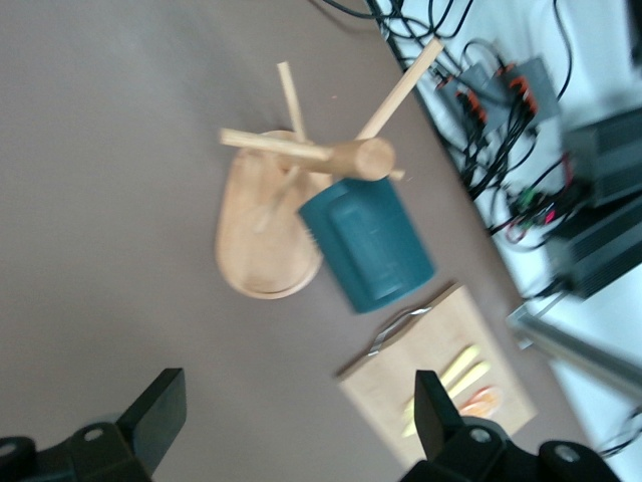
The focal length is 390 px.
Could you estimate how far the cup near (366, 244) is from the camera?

about 267 millimetres

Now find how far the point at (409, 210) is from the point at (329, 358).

about 249 millimetres

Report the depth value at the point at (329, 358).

about 579 millimetres

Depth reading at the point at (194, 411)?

about 534 millimetres

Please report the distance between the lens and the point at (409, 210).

about 564 millimetres

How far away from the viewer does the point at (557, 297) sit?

about 691 millimetres

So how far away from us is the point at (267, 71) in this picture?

about 468 millimetres

